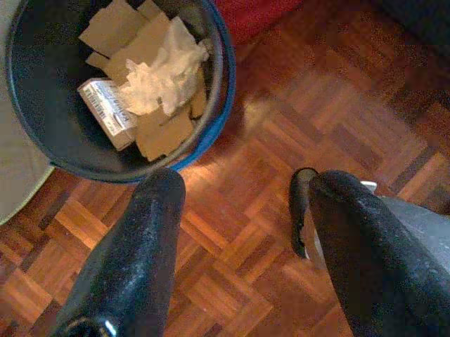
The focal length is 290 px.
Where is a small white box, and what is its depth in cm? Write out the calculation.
Position in the image: (106, 111)
Edges: (90, 79), (132, 142)
Size in the image = sqrt((132 - 90)**2 + (142 - 79)**2) = 76 px
True size ~ 12.0 cm
Depth = focal length * true size / size in the image = 290 * 12.0 / 76 = 45.8 cm
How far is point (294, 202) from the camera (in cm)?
60.4
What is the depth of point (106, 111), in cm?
46.3
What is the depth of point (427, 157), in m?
0.59
